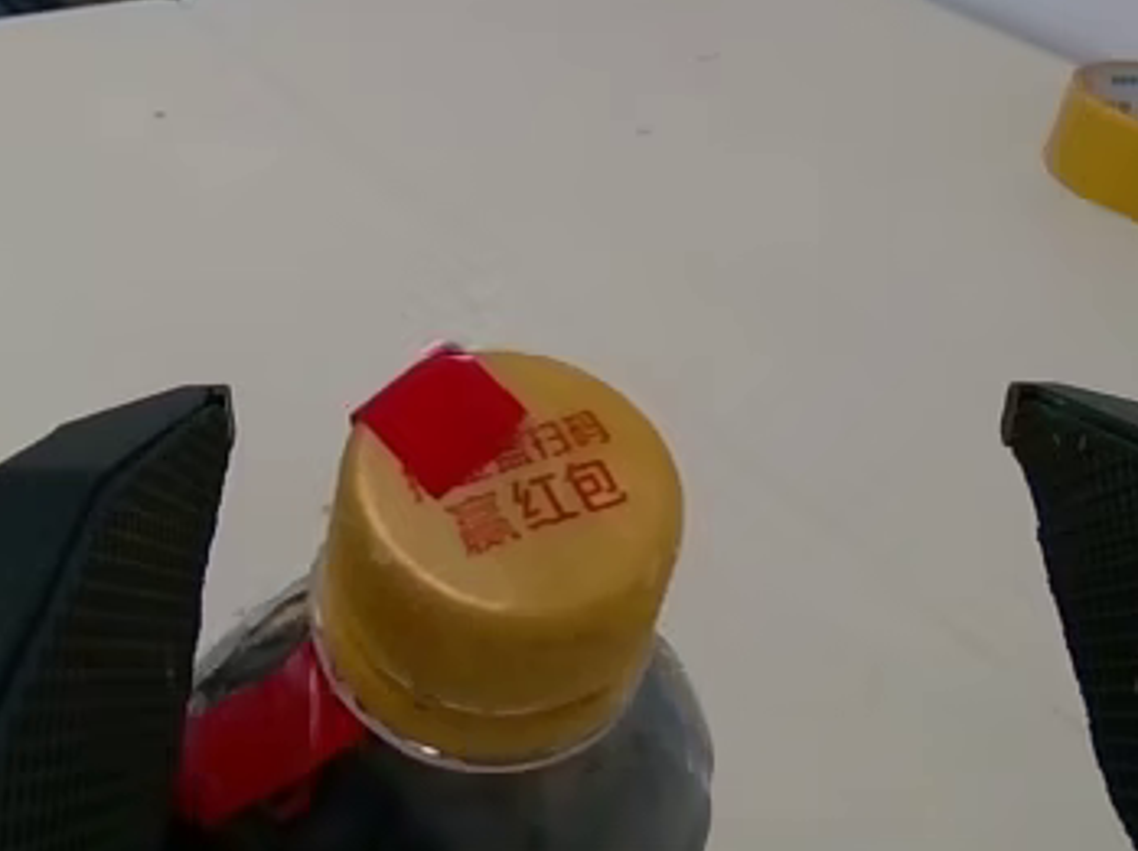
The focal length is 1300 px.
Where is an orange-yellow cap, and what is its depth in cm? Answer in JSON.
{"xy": [487, 611], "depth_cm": 9.7}
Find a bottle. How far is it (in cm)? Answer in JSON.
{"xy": [445, 810], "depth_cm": 11.7}
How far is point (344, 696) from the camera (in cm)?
11.5
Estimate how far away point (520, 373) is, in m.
0.112
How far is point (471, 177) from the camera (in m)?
0.478
